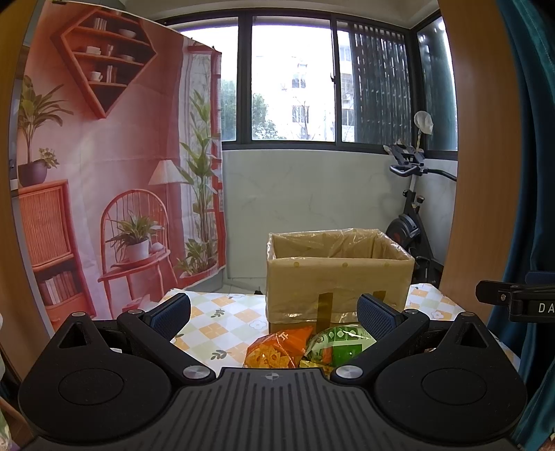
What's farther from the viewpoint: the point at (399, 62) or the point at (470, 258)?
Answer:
point at (399, 62)
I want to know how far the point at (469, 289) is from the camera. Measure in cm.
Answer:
63
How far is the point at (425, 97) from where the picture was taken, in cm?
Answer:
174
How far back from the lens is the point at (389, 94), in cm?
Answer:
183
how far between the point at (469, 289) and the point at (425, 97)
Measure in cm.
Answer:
189
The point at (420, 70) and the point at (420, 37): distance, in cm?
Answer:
37
